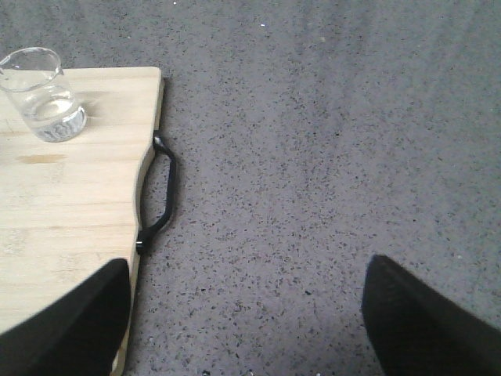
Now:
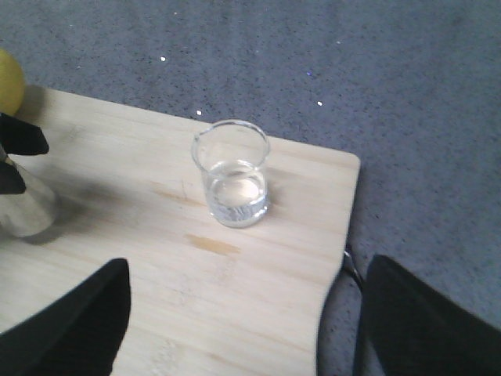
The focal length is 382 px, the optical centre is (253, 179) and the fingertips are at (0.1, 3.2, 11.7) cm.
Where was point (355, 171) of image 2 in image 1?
[157, 78]
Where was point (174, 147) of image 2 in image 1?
out of view
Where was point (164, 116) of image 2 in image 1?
out of view
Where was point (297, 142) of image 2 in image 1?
[107, 67]
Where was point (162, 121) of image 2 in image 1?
out of view
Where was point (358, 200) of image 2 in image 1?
[168, 101]
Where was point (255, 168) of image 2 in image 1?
[58, 86]
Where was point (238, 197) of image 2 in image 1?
[52, 114]
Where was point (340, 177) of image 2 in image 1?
[145, 85]
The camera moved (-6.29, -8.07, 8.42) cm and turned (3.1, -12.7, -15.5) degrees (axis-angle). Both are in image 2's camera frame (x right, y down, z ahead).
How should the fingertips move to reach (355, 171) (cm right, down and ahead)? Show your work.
Match in image 1: (157, 78)
Lens distortion: small
Without the rotation = (157, 78) rotated by (-3.1, 12.7, 15.5) degrees = (270, 92)
Parallax in x = 270 − 355 = -85 px
Pixels from centre = 270 − 253 = 17 px
Depth = (focal length × move right − pixels from centre × move ahead) ÷ parallax = (382 × (-6.29) − 17 × 8.42) ÷ (-85) = (-2402.78 − 143.14) ÷ (-85) = -2545.92 ÷ (-85) = 30.0 cm
Right of the camera = (x − centre x) × depth ÷ focal length = (355 − 253) × 30.0 ÷ 382 = 8.0 cm
Down from the camera = (y − centre y) × depth ÷ focal length = (171 − 179) × 30.0 ÷ 382 = -0.6 cm
From the fingertips = (right, down, depth) − fingertips = (8.0, -0.6, 30.0) − (0.1, 3.2, 11.7) = (7.9, -3.8, 18.3) cm
Would the fingertips close on that exact spot? no
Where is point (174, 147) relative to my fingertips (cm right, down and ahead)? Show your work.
Match in image 1: out of view, so can't triangulate
Depth by eye ≈ 32.5 cm
Right of the camera = (x − centre x) × depth ÷ focal length = (174 − 253) × 32.5 ÷ 382 = -6.7 cm
Down from the camera = (y − centre y) × depth ÷ focal length = (147 − 179) × 32.5 ÷ 382 = -2.7 cm
From the fingertips = (right, down, depth) − fingertips = (-6.7, -2.7, 32.5) − (0.1, 3.2, 11.7) = (-6.8, -5.9, 20.8) cm
Would the fingertips close on that exact spot? no
